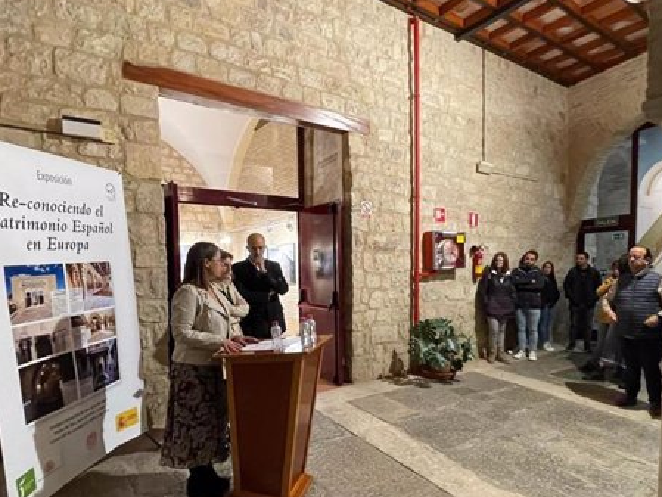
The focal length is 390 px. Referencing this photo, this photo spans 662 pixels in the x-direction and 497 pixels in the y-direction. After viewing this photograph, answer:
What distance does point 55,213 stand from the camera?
2.12m

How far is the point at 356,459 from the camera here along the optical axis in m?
2.61

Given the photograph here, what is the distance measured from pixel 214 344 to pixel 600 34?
6507 millimetres

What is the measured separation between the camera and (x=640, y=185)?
6.61m

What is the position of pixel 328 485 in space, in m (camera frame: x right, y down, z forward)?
(-0.02, 1.50, 2.28)

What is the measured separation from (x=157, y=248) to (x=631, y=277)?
4.48 m

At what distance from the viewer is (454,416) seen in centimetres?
336

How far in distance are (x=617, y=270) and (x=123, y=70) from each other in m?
5.52

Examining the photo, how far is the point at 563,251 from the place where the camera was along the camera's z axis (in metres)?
6.85

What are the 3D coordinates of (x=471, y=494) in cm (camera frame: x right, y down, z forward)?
(85, 149, 215)

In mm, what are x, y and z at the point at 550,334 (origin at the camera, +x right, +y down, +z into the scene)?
(3727, 1479, 6346)

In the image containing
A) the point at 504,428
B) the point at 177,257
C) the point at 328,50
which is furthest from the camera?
the point at 328,50

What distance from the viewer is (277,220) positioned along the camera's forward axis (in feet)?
27.0

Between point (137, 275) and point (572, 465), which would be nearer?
point (572, 465)

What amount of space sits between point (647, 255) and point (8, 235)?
16.4 feet

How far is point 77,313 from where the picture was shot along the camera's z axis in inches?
85.0

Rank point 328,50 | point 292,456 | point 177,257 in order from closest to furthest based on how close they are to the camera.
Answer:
point 292,456
point 177,257
point 328,50

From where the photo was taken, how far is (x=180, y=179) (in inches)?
349

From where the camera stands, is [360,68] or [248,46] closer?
[248,46]

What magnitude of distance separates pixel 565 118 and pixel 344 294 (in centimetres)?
537

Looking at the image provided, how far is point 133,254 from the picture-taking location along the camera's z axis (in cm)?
324

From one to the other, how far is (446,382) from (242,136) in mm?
5883
